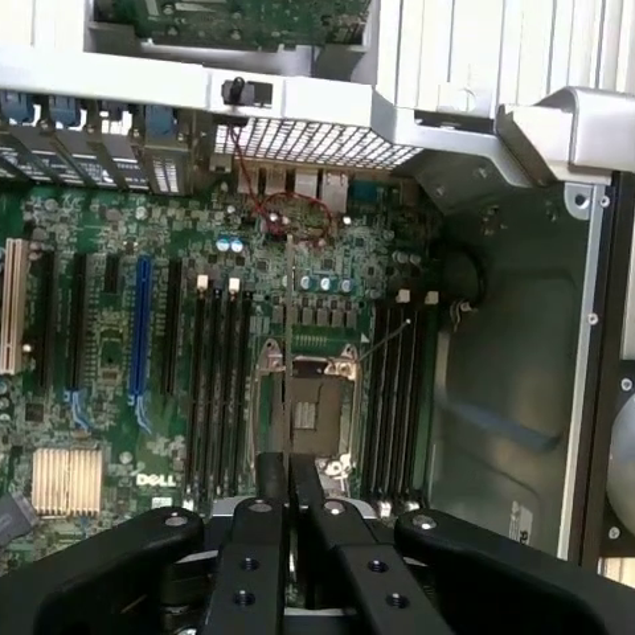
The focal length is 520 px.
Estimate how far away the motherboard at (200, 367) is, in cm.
35.9
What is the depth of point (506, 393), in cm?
29.3
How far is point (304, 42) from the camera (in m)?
0.341
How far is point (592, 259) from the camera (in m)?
0.223
